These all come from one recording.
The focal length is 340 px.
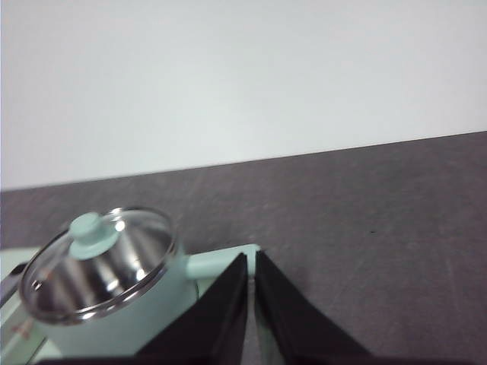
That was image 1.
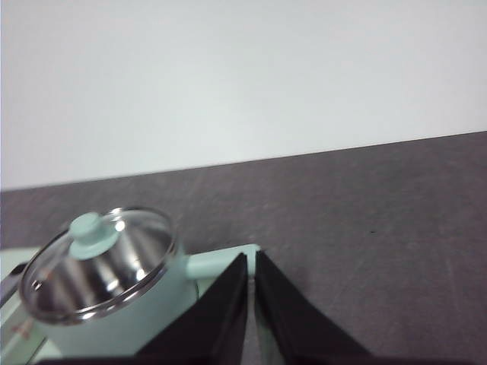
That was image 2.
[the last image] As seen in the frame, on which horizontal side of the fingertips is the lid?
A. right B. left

B

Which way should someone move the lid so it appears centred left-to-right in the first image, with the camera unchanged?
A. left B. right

B

